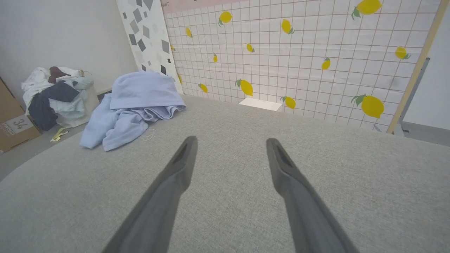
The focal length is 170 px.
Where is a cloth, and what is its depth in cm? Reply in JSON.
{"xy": [142, 100], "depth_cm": 38.2}
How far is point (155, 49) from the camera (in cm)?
129.3
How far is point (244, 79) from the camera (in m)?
0.978
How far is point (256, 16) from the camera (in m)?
0.780
